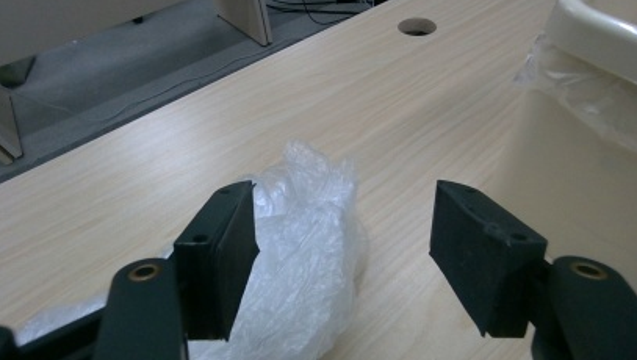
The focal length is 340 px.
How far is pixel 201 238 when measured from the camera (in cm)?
7.3

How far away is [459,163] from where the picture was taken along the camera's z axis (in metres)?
0.293

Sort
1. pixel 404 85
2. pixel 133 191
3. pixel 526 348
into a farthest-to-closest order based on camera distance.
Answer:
pixel 404 85, pixel 133 191, pixel 526 348

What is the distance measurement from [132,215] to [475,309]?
0.285 meters

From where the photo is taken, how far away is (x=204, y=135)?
13.63 inches

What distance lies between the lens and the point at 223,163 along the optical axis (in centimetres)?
31.7

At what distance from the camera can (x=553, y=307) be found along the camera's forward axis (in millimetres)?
60

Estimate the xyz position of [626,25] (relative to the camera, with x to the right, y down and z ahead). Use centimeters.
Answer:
(12.4, -6.2, 13.7)

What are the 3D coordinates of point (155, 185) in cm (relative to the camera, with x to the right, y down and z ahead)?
(-14.7, 0.5, 30.7)

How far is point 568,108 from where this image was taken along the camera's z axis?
0.551ft

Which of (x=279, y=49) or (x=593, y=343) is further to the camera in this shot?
(x=279, y=49)

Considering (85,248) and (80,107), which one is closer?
(85,248)

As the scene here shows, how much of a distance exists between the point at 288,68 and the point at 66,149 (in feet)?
4.609

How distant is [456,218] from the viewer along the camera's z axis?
89 millimetres

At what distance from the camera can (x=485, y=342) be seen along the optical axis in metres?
0.202

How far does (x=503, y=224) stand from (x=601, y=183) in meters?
0.145

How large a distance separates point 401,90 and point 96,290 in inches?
13.00

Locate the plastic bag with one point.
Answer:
(301, 254)
